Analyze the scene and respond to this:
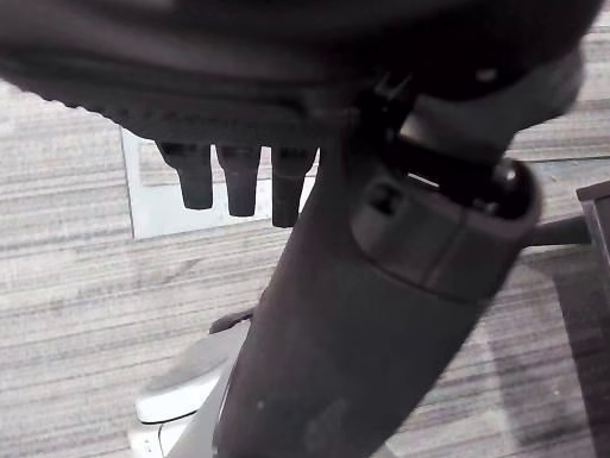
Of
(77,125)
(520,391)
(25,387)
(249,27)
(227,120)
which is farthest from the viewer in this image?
(520,391)

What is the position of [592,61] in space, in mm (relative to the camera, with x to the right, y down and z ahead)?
(620, -362, 812)

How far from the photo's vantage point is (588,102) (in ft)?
2.604

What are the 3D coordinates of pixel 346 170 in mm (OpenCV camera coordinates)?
(7, -10, 62)

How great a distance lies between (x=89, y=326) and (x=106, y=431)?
164mm

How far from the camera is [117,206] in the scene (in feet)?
1.927

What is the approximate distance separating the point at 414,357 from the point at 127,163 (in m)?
0.643

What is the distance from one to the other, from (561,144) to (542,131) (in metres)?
0.048

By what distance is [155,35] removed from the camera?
0.046m

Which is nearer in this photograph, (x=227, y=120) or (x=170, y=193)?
(x=227, y=120)

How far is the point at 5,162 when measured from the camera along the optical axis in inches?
22.47

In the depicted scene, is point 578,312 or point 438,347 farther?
point 578,312

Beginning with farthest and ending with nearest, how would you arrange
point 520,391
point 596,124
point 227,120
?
point 596,124 > point 520,391 > point 227,120

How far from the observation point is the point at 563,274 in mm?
721

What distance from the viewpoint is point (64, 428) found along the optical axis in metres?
0.527

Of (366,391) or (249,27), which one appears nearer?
(249,27)

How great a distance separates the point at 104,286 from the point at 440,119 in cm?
62.7

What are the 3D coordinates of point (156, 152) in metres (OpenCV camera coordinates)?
(-0.261, -0.133, 0.614)

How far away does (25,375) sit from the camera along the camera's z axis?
0.529m

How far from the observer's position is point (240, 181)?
0.132 m

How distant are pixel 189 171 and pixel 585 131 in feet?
3.040

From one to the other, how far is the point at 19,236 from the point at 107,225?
137mm

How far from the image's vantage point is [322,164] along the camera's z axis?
72mm
